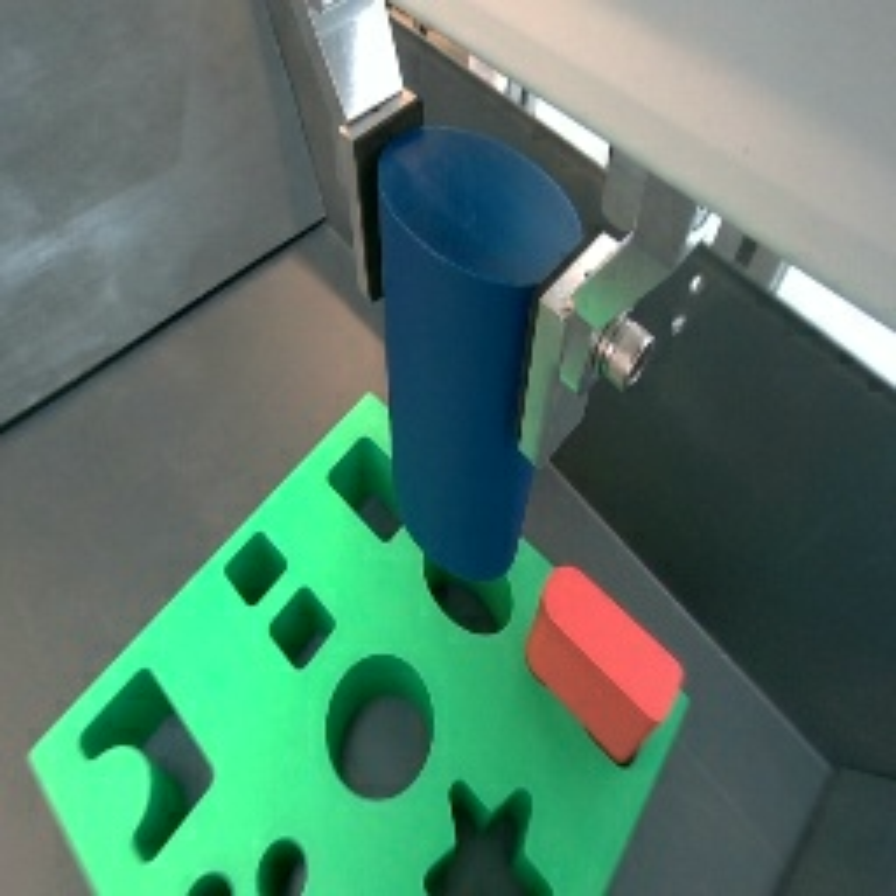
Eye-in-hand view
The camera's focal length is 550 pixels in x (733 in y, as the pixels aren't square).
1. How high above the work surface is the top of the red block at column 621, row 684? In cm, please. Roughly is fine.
10 centimetres
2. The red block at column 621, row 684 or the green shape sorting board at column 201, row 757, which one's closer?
the red block
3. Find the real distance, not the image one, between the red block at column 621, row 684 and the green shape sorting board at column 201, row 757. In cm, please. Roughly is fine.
23 centimetres
